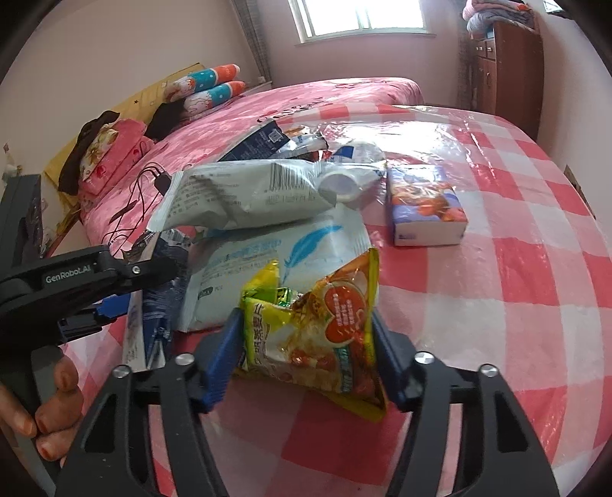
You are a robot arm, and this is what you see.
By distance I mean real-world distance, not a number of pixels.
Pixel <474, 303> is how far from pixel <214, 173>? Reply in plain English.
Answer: About 7.2 in, straight-line.
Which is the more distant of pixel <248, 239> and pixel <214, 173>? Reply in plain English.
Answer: Pixel <248, 239> lies farther out.
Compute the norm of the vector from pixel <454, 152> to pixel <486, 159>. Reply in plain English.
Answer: Around 1.7 in.
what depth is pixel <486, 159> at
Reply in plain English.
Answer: That's 8.0 in.
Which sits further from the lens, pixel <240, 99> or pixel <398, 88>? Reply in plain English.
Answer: Pixel <240, 99> is deeper.
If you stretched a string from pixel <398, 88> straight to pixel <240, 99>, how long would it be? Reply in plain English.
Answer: The distance is about 55.6 in.
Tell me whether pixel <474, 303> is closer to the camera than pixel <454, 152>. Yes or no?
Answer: yes
